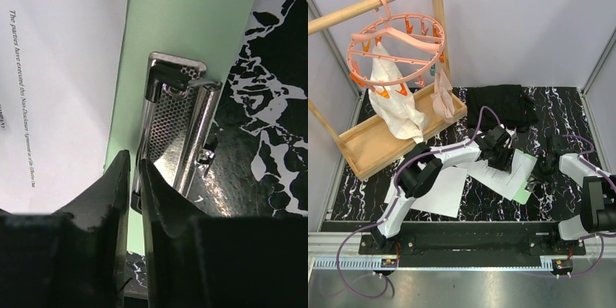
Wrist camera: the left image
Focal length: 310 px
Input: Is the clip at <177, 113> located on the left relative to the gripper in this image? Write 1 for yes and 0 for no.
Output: 0
